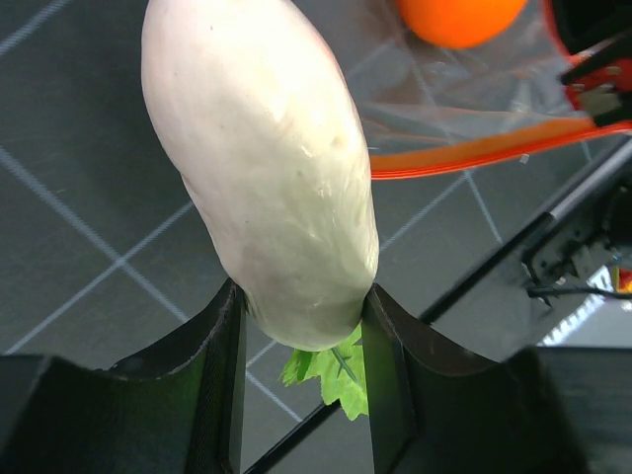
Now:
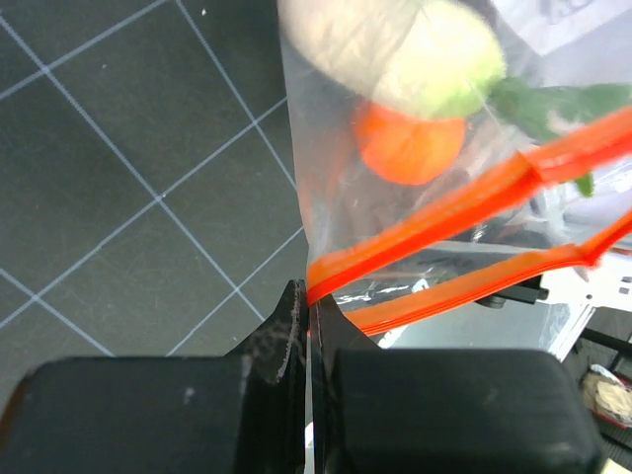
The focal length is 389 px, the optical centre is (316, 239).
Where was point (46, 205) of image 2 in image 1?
[132, 143]
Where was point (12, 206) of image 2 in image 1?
[92, 143]
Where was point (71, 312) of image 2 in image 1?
[161, 282]
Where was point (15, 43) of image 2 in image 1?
out of view
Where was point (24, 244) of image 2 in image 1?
[106, 192]
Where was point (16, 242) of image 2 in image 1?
[98, 189]
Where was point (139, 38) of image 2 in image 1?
out of view
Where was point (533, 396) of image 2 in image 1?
on the gripper
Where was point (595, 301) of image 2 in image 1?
out of view
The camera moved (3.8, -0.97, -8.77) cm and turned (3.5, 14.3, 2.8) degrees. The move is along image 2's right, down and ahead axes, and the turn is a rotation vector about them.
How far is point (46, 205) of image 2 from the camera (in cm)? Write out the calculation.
In image 1: (132, 143)
Lens distortion: small
Corrected for the turn = (132, 143) rotated by (-3.5, -14.3, -2.8) degrees = (-7, 167)
Parallax in x = -7 - 46 = -53 px
Pixels from centre = -7 - 316 = -323 px
Depth = (focal length * move right - pixels from centre * move ahead) / parallax = (389 * 3.8 - (-323) * (-8.77)) / (-53) = (1478.2 - 2832.71) / (-53) = -1354.51 / (-53) = 25.6 cm
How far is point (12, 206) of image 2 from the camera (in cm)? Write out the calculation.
In image 1: (92, 143)
Lens distortion: small
Corrected for the turn = (92, 143) rotated by (-3.5, -14.3, -2.8) degrees = (-63, 166)
Parallax in x = -63 - 12 = -75 px
Pixels from centre = -63 - 316 = -379 px
Depth = (focal length * move right - pixels from centre * move ahead) / parallax = (389 * 3.8 - (-379) * (-8.77)) / (-75) = (1478.2 - 3323.83) / (-75) = -1845.63 / (-75) = 24.6 cm
